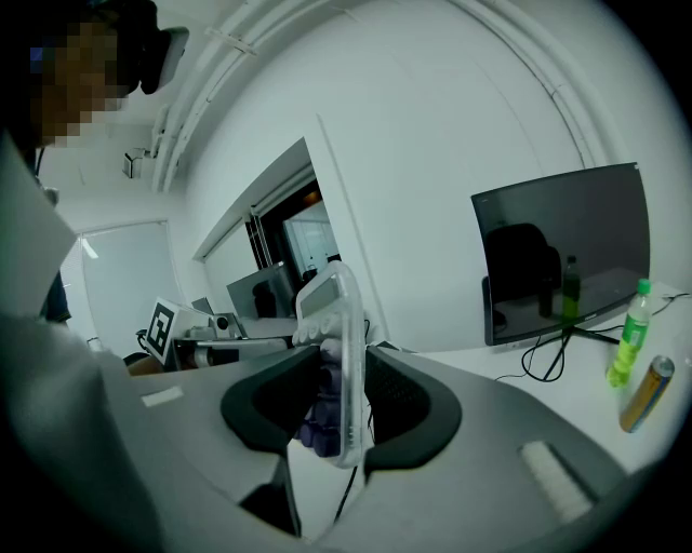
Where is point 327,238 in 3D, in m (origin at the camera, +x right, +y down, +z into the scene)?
(-0.111, -0.205, 0.961)

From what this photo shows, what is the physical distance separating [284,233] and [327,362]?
1186mm

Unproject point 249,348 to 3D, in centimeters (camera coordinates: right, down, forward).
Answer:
(-8.6, 6.8, 12.7)

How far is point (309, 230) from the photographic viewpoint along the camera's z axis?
1018 millimetres

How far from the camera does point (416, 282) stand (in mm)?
568

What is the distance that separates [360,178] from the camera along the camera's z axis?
0.589m

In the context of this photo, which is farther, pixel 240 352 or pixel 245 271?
pixel 245 271

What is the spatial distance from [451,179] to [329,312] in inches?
23.73

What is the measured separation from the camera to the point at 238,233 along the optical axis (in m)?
1.290

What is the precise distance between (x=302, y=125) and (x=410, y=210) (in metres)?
0.685

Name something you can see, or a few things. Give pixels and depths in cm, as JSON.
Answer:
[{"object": "calculator", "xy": [338, 346], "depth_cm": 10.2}]

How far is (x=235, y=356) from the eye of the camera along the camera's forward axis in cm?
12.0

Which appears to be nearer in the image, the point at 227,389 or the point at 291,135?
the point at 227,389

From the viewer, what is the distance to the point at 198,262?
1.783m

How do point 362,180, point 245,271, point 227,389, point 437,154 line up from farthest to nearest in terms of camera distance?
point 245,271
point 362,180
point 437,154
point 227,389

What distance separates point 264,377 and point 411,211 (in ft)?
1.973

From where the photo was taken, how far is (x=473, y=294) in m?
0.482

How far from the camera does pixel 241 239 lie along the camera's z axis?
127.7cm
